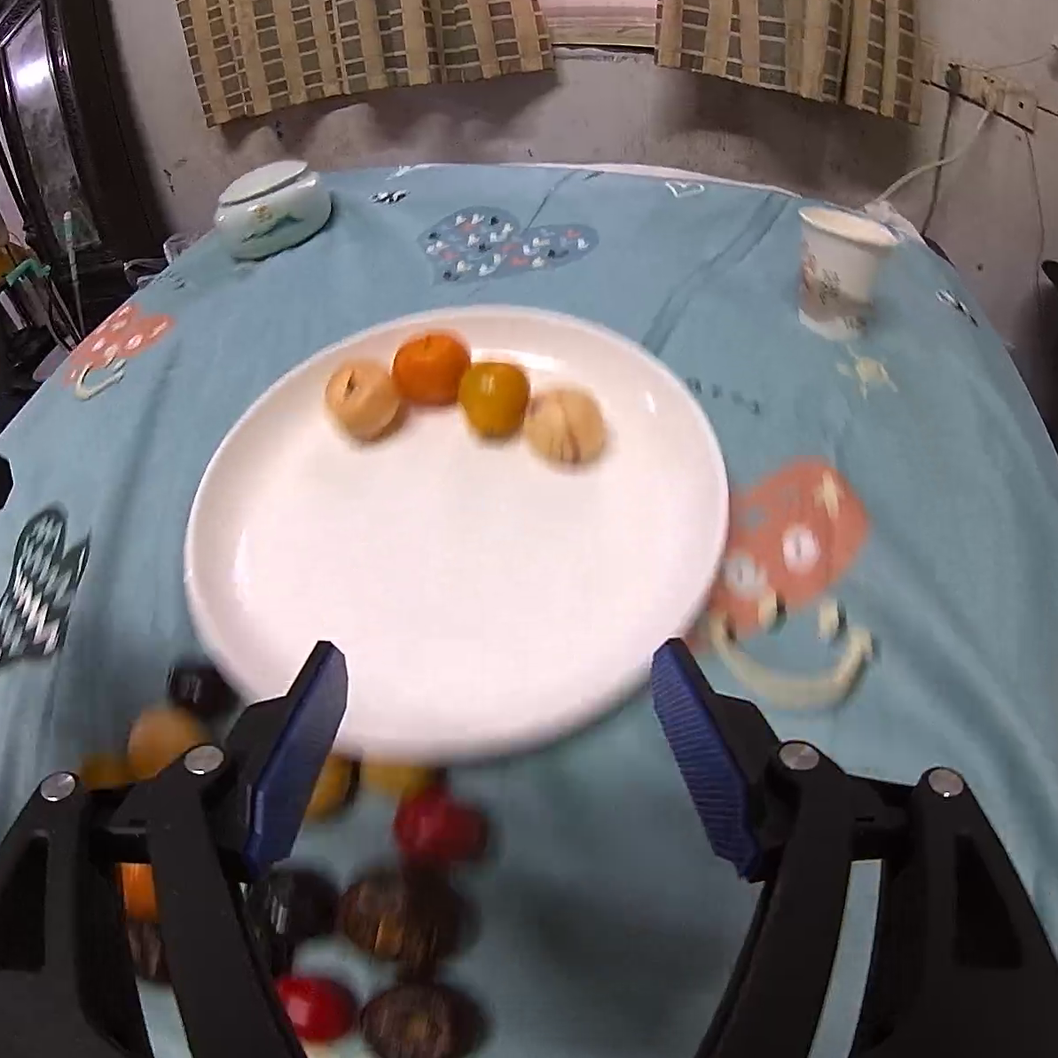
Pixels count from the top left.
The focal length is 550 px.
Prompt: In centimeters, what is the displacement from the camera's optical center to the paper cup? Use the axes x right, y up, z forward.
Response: (22.3, 15.7, 28.5)

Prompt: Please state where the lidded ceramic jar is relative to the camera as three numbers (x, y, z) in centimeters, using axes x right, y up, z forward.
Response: (-24.0, 31.3, 47.2)

